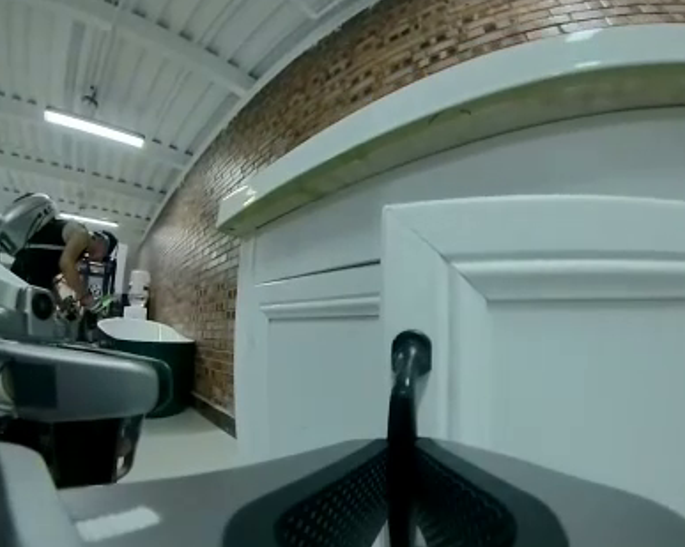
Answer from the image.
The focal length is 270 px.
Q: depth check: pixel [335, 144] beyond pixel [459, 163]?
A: Yes.
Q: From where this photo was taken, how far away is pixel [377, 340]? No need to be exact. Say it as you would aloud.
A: Twenty-three centimetres.
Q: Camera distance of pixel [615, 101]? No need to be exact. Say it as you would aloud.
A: Eleven centimetres.
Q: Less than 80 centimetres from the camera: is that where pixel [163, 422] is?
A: No.
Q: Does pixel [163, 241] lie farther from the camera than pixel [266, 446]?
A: Yes.
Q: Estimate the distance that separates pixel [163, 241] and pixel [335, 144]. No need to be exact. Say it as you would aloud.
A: Four hundred forty-five centimetres.
